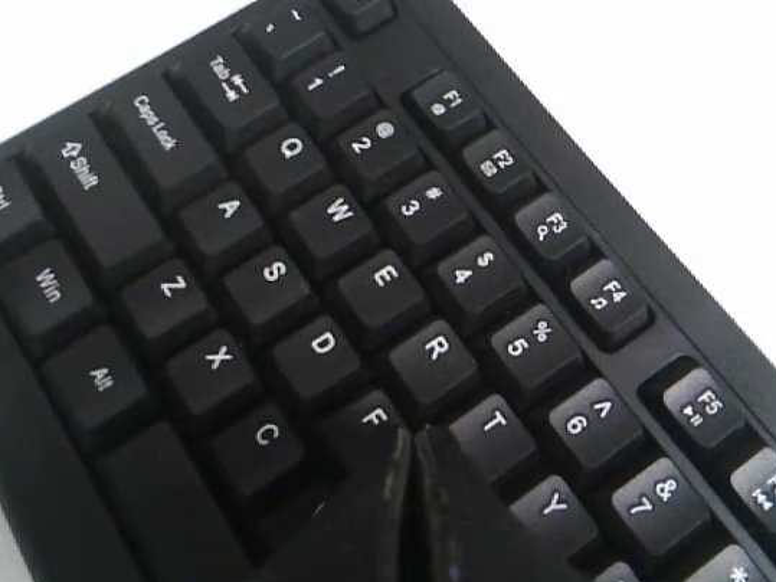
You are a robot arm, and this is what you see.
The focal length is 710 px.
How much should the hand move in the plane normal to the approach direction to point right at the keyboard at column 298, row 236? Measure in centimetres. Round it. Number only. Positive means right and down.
(-2, -4)

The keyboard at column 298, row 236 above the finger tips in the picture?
yes

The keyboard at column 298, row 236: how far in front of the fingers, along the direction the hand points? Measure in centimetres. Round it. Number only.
5

